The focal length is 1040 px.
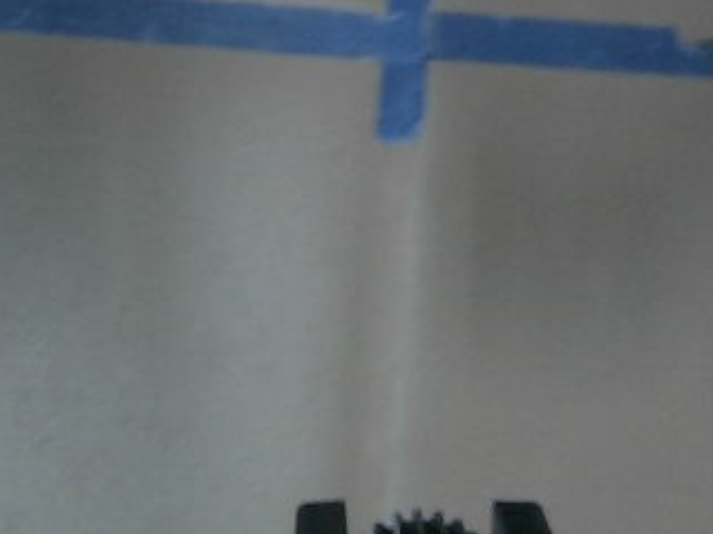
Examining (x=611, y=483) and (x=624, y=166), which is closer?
(x=624, y=166)

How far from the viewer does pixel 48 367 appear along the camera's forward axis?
0.23 meters

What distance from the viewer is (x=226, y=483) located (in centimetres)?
23.8

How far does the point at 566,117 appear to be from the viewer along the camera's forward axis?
0.703 ft

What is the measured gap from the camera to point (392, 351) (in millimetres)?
229

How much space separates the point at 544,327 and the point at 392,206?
0.04 metres

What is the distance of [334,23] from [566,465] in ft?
0.36

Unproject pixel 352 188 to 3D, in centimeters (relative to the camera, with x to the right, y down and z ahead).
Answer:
(-0.1, -1.7, 21.8)

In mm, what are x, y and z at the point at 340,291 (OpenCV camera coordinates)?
(-3, 5, 225)

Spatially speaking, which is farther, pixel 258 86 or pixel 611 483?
pixel 611 483

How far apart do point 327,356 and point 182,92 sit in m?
0.07

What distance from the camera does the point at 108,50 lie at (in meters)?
0.21

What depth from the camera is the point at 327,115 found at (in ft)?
0.70

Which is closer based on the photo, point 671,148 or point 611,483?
point 671,148

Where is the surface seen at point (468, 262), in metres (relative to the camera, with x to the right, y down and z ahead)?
(0.024, -0.001, 0.223)

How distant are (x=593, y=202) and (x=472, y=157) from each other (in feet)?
0.09

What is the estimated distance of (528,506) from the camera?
146 mm

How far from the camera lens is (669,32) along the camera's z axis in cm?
21.0

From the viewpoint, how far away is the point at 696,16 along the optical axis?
0.685 ft

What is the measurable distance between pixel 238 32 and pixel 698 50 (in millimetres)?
94
